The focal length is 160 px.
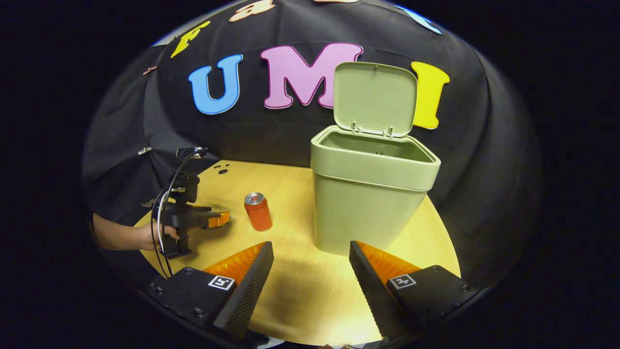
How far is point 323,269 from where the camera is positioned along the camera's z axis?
0.959ft

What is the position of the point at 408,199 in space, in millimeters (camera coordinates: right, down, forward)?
(138, 33, 186)

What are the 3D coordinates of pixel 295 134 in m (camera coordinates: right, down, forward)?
(-0.060, -0.199, 0.598)

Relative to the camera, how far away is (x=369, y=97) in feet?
0.934

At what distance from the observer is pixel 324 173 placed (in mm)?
209

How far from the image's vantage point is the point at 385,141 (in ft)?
1.060

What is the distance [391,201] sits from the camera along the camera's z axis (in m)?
0.197

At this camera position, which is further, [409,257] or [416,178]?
[409,257]

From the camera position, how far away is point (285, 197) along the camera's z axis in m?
0.547

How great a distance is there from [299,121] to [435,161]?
1.601ft

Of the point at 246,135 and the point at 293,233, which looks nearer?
the point at 293,233

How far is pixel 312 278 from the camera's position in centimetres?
27.0

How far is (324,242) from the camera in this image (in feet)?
1.004

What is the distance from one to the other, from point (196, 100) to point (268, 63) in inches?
15.12

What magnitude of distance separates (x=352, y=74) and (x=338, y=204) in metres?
0.311

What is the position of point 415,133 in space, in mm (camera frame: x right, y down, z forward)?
(389, -192, 454)

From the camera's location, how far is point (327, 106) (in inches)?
18.81

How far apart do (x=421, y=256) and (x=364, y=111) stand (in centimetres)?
43.1

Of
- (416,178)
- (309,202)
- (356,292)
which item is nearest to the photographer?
(416,178)

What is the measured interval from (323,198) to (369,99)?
0.265 metres

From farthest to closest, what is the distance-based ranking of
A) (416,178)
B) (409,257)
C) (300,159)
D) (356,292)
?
(300,159)
(409,257)
(356,292)
(416,178)

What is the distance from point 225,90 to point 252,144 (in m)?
0.317

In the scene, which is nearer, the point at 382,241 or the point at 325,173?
the point at 325,173
